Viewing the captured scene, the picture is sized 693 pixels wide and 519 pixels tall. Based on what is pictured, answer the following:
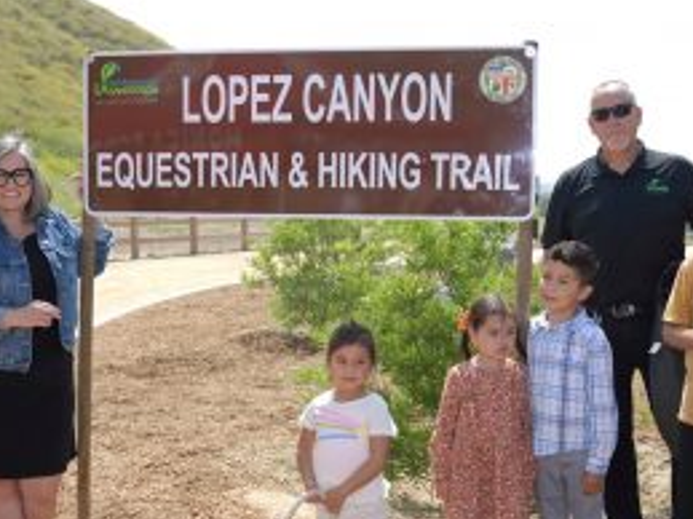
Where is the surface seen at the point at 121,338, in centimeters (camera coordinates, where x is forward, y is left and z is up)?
(1350, 277, -97)

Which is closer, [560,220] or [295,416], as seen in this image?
[560,220]

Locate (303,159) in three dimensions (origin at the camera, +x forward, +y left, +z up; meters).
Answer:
(5.03, 0.20, 0.45)

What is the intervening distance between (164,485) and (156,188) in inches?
109

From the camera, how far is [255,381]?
1100 centimetres

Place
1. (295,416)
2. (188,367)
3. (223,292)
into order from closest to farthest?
1. (295,416)
2. (188,367)
3. (223,292)

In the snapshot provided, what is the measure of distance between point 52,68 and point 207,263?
143ft

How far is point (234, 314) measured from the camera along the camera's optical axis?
15.9 metres

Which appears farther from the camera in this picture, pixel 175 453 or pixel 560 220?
pixel 175 453

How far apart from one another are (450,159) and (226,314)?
11284 mm

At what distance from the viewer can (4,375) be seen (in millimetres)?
4797

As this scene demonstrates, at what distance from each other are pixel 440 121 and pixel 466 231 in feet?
8.98

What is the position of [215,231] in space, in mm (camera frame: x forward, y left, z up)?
(32937, 3911, 824)

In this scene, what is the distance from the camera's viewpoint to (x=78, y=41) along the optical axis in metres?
76.3

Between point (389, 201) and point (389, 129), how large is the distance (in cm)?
32

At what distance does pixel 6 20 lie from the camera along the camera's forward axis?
230ft

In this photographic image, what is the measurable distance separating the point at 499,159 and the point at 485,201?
19cm

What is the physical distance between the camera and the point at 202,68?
5113 millimetres

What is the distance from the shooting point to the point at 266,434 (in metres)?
8.72

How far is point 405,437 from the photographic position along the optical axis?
6919 millimetres

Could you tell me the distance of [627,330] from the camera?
539 cm

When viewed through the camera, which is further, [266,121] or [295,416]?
[295,416]

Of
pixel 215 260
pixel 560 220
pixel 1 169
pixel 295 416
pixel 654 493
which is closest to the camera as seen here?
pixel 1 169
